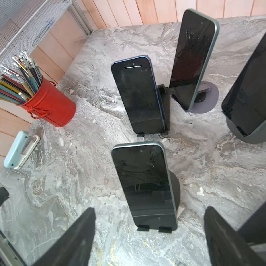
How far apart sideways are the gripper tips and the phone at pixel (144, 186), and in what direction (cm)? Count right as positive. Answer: -0.4
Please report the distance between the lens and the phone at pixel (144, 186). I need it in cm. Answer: 20.5
